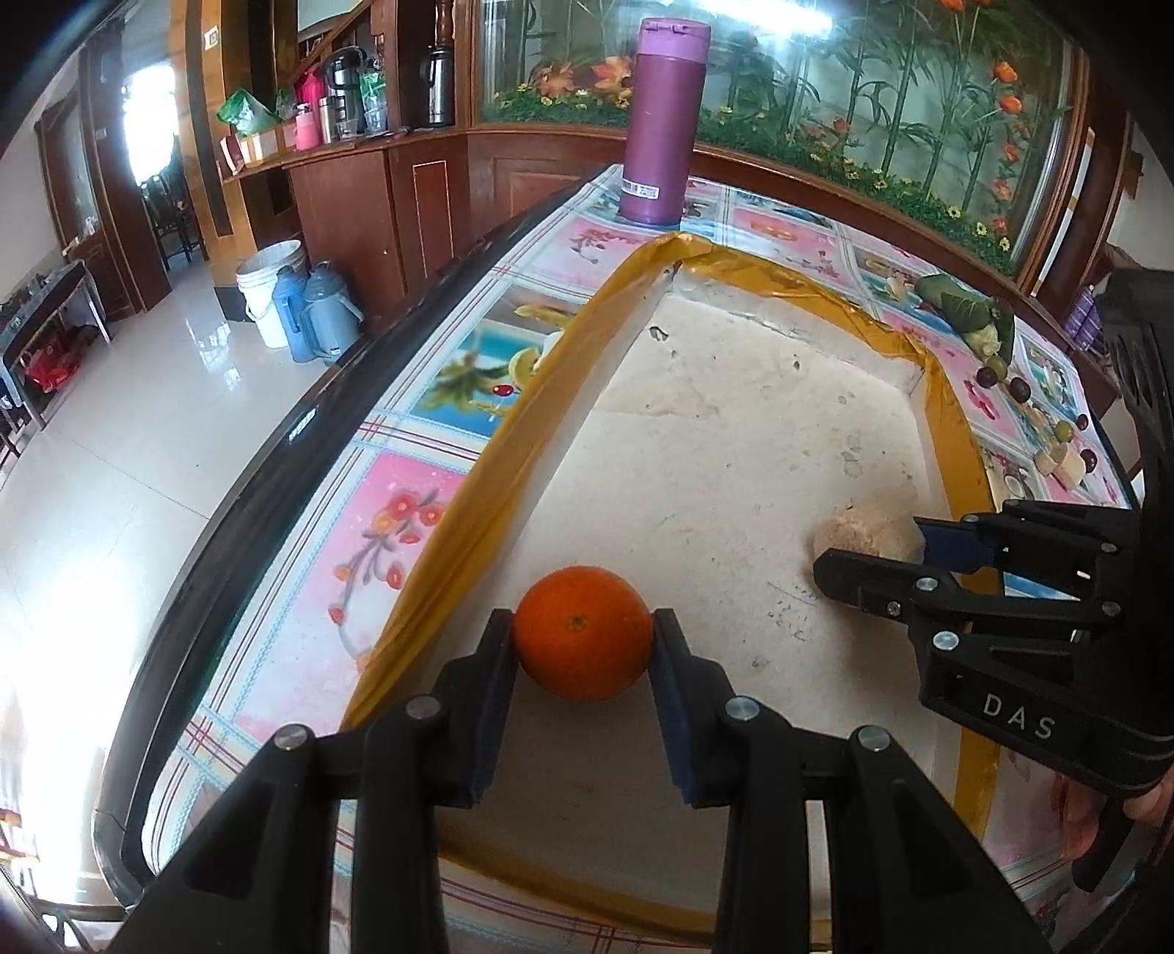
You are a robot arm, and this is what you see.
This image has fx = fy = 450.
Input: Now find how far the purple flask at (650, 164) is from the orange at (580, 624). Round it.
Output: Somewhere around 16 in.
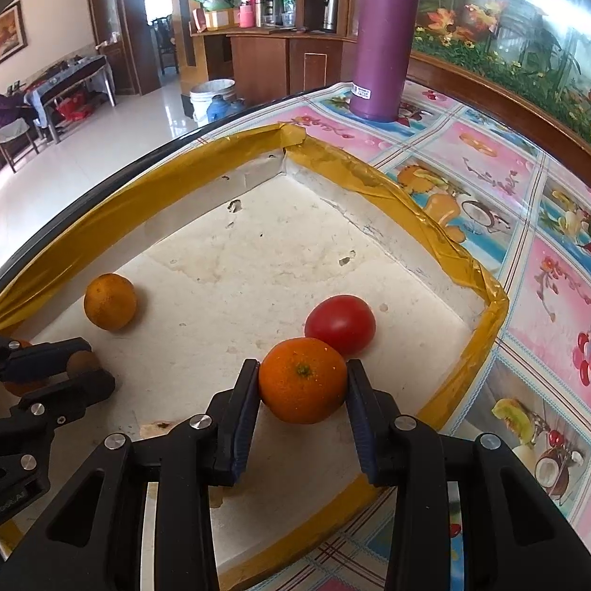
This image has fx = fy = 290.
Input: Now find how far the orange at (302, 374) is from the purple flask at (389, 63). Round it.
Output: Somewhere around 13 in.
